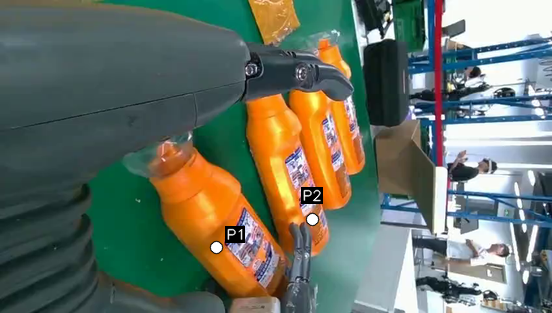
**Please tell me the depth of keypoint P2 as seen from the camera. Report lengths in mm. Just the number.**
438

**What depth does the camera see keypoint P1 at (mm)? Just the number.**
279

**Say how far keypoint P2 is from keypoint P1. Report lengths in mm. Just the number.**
196

